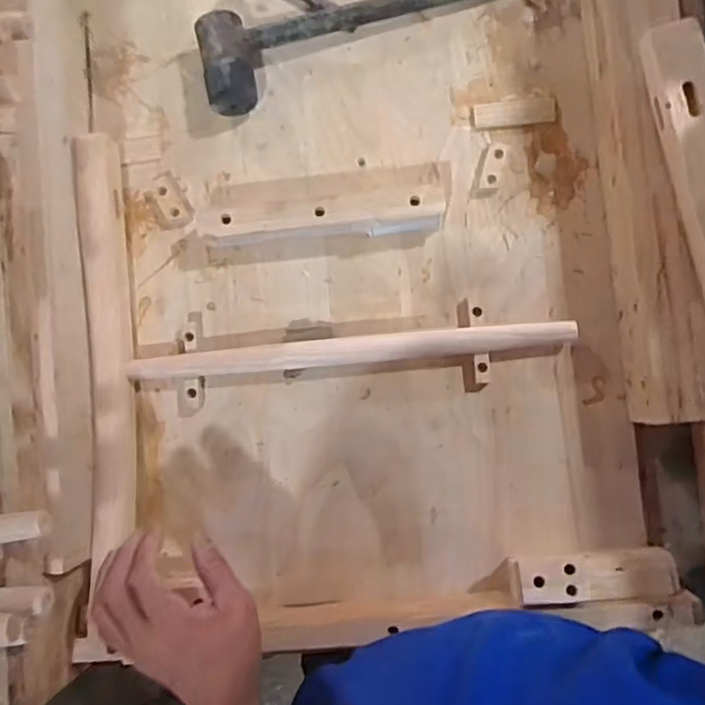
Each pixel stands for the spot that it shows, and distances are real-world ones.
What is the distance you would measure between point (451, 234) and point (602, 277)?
0.480 feet

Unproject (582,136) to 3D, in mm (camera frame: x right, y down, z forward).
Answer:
(218, -205, 622)

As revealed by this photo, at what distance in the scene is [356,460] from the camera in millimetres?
617

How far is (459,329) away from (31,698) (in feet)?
1.508

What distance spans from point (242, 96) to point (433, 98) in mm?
183

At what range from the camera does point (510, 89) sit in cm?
63.0

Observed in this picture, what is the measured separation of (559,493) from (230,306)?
1.178 feet

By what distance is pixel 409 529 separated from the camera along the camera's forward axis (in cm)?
61.3

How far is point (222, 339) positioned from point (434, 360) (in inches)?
8.02

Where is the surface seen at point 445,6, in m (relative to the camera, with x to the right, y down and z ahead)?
(0.090, -0.336, 0.637)

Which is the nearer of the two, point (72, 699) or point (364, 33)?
point (364, 33)

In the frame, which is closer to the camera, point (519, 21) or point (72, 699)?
point (519, 21)

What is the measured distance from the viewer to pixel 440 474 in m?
0.615

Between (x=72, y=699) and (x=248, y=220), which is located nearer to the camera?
(x=248, y=220)

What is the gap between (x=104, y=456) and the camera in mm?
588

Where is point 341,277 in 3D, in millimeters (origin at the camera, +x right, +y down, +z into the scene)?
(-11, -72, 630)

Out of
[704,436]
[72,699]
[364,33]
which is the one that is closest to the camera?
[704,436]

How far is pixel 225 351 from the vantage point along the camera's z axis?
2.036ft

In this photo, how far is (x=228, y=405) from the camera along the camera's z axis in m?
0.631

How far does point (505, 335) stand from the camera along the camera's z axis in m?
0.606

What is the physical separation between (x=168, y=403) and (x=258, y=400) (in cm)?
8.8

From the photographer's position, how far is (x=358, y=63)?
648 millimetres

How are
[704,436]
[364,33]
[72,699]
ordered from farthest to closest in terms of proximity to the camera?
1. [72,699]
2. [364,33]
3. [704,436]
